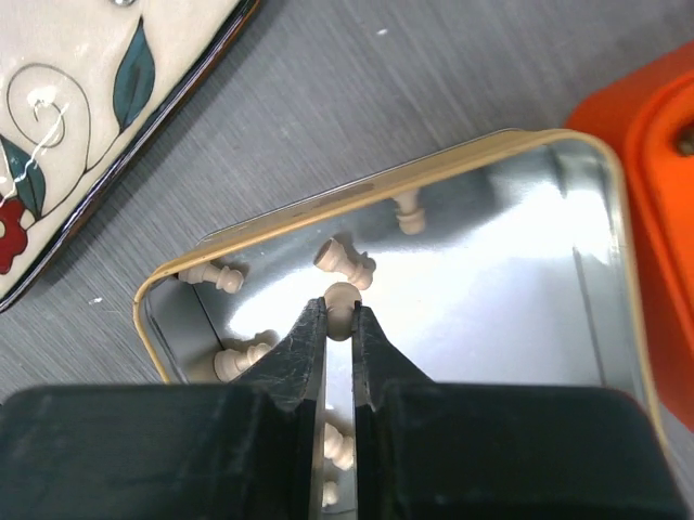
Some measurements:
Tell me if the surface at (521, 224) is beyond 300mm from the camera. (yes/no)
no

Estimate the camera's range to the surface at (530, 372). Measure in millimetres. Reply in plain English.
The surface at (530, 372) sits about 219mm away.

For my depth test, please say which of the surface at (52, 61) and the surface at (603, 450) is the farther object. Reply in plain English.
The surface at (52, 61) is the farther one.

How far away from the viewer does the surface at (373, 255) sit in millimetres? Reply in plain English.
Somewhere near 205mm.

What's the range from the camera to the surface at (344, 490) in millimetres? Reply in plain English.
I'd estimate 244mm.

